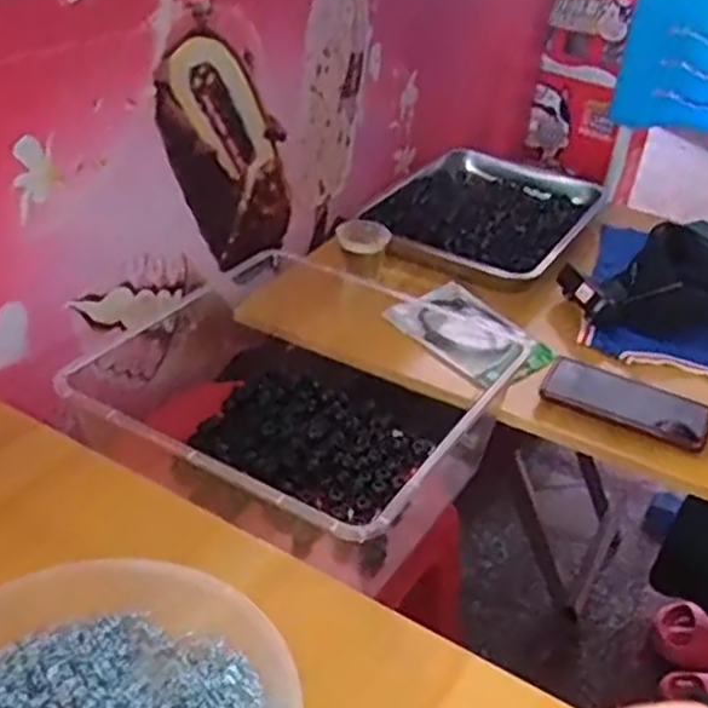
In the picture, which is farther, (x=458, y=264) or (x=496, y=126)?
(x=496, y=126)

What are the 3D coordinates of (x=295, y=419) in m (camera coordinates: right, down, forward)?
(-0.058, 0.066, 0.799)

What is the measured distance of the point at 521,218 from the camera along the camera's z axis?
108.5cm

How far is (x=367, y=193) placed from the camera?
46.53 inches

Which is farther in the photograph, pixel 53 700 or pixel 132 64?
pixel 132 64

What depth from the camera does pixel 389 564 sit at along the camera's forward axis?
68.0cm

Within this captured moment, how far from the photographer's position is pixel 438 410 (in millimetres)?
840

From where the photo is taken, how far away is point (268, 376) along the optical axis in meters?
0.849

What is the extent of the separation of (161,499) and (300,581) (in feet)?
0.443

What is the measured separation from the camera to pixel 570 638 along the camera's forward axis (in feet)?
3.819

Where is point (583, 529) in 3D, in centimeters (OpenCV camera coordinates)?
(44.8, 34.2, 152.5)

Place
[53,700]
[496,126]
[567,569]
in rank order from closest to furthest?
[53,700]
[567,569]
[496,126]

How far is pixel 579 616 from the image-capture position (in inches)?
47.37

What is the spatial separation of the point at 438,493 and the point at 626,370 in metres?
0.272

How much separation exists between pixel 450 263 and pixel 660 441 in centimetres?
35.7

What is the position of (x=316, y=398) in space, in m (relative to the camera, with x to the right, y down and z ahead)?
(-0.039, 0.047, 0.832)

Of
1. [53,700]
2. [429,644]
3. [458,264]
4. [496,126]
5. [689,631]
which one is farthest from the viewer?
[496,126]

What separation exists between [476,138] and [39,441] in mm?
1320

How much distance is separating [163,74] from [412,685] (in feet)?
1.906

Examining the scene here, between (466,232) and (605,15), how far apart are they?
2.315ft

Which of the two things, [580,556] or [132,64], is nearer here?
[132,64]

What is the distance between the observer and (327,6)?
0.950 meters

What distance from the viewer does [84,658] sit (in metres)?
0.485
